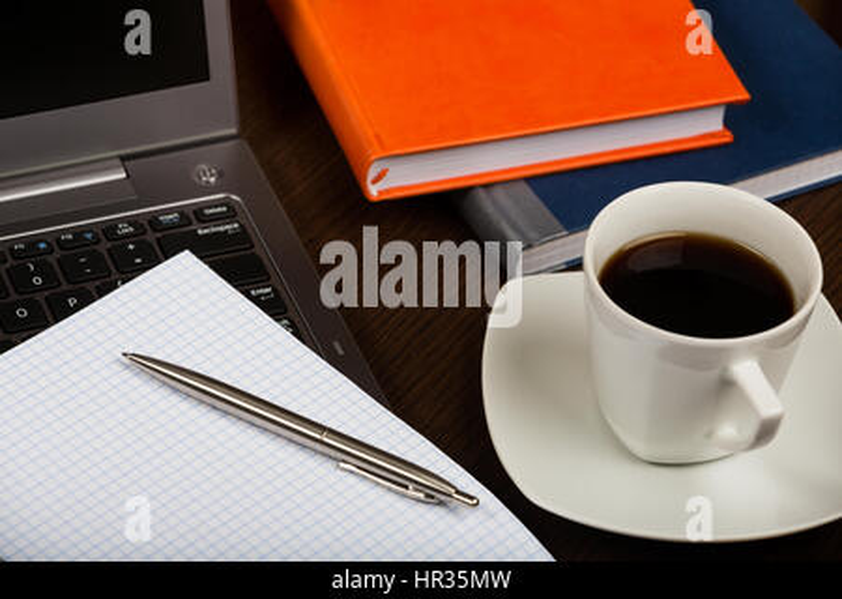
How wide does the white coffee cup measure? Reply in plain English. The white coffee cup: about 0.071 meters.
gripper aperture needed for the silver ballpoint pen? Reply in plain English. Around 0.008 meters, I'd say.
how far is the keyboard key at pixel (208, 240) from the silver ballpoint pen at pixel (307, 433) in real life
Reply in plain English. roughly 0.117 meters
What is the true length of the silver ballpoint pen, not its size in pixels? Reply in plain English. I'd put the silver ballpoint pen at 0.129 meters.
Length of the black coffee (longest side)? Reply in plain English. I make the black coffee about 0.068 meters.
